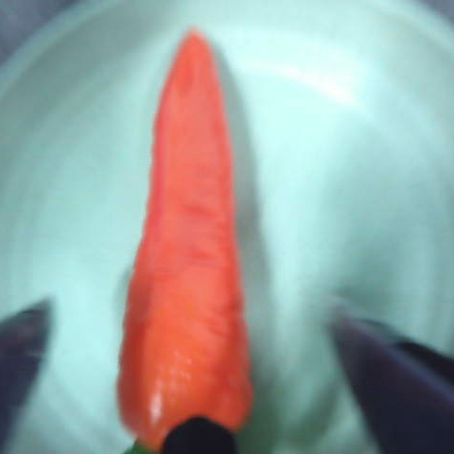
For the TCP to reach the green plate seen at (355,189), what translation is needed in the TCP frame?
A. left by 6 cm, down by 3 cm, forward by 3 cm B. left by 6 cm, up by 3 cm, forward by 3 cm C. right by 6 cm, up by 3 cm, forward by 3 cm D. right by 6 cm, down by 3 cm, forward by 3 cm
C. right by 6 cm, up by 3 cm, forward by 3 cm

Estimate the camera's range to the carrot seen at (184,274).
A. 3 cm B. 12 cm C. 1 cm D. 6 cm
B. 12 cm

